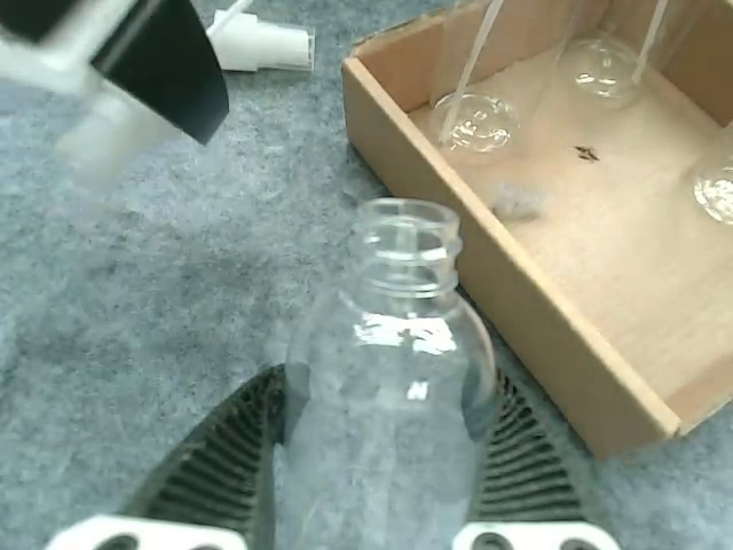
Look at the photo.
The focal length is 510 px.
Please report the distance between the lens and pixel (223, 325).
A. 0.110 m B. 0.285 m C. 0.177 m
C. 0.177 m
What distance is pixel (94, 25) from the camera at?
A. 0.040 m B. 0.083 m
B. 0.083 m
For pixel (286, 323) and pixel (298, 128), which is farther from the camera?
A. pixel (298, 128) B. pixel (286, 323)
A. pixel (298, 128)
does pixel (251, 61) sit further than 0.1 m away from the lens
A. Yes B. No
A. Yes
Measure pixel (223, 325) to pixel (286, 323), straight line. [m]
0.021 m
